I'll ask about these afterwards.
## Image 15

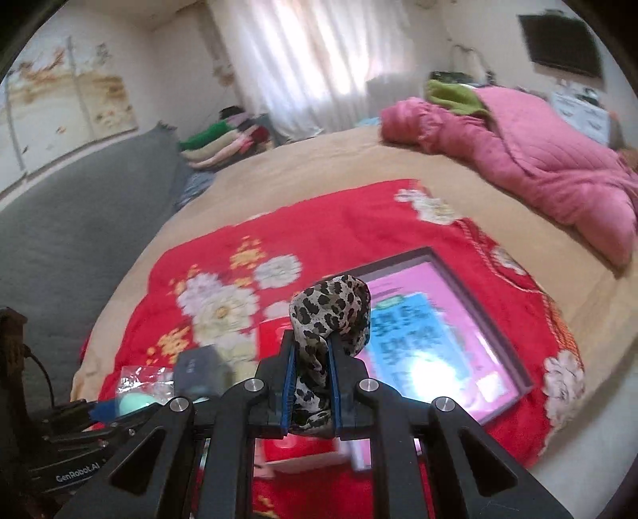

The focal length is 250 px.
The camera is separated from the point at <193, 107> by 2.05 metres.
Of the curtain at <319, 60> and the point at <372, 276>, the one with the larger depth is the curtain at <319, 60>.
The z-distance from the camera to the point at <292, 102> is 2.20 metres.
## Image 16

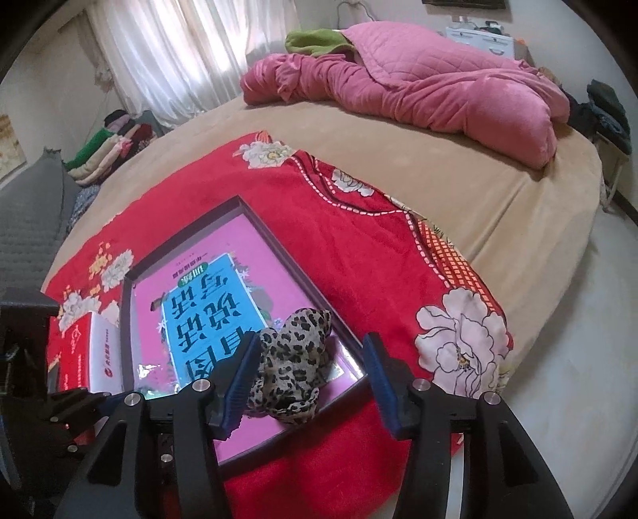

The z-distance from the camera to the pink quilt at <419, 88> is 0.37 metres.
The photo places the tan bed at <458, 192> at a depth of 0.28 metres.
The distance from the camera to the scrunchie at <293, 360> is 0.14 metres.
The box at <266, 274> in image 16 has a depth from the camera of 0.26 metres.
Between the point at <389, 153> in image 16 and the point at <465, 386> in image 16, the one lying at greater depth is the point at <389, 153> in image 16.
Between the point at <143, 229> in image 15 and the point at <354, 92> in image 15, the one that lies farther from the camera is the point at <354, 92> in image 15.
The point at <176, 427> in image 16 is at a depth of 0.05 metres.
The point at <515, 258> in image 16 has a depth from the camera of 0.20 metres.
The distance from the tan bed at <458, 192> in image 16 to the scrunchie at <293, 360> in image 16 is 0.30 metres.
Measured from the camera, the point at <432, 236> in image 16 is 0.22 metres away.
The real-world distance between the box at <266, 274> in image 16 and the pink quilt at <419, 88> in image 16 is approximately 0.47 metres.
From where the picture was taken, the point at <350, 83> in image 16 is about 0.52 metres away.
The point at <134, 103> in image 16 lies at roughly 1.59 metres from the camera.
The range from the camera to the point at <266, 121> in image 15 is 2.27 metres.
